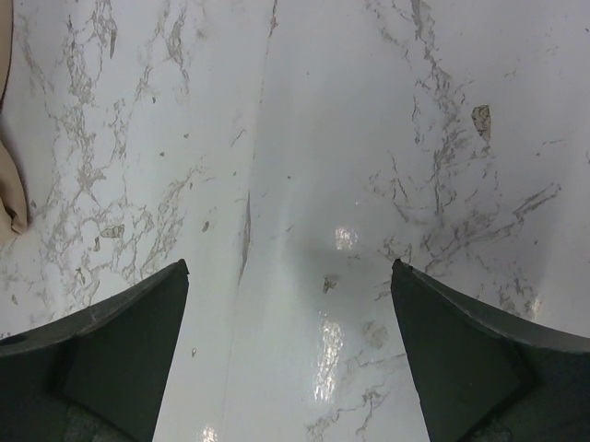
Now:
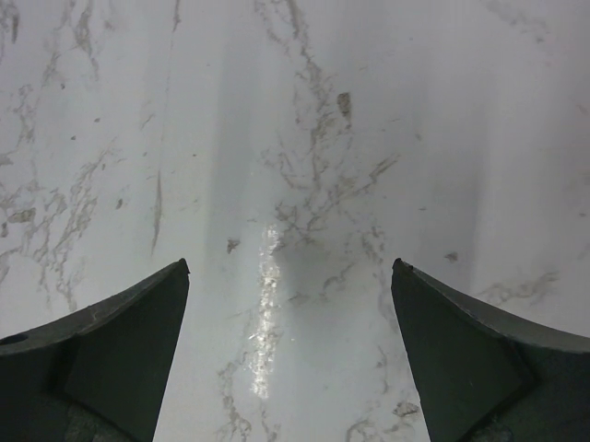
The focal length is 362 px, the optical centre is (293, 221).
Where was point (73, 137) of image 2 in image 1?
[162, 153]
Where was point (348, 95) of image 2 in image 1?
[487, 108]
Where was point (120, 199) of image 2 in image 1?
[206, 221]
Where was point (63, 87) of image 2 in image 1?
[154, 100]
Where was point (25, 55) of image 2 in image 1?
[121, 70]
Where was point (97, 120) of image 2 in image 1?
[186, 135]
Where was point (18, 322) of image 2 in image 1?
hidden
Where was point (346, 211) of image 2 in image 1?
[478, 256]
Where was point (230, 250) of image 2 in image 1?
[326, 290]
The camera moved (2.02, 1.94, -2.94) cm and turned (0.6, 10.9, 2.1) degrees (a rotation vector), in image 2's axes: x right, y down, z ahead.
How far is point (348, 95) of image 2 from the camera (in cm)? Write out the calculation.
In image 1: (487, 108)
Lens distortion: small
With the camera's turn undone = (487, 108) rotated by (-0.6, -10.9, -2.1) degrees = (402, 115)
Shift in x = 402 - 348 = 54 px
Pixels from centre = 402 - 293 = 109 px
Depth = (focal length * move right - pixels from centre * move ahead) / shift = (362 * 2.02 - 109 * (-2.94)) / 54 = (731.24 - (-320.46)) / 54 = 1051.7 / 54 = 19.5 cm
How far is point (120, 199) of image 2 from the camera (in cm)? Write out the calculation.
In image 1: (206, 221)
Lens distortion: small
With the camera's turn undone = (206, 221) rotated by (-0.6, -10.9, -2.1) degrees = (129, 230)
Shift in y = 230 - 199 = 31 px
Pixels from centre = 230 - 221 = 9 px
Depth = (focal length * move down - pixels from centre * move ahead) / shift = (362 * 1.94 - 9 * (-2.94)) / 31 = (702.28 - (-26.46)) / 31 = 728.74 / 31 = 23.5 cm
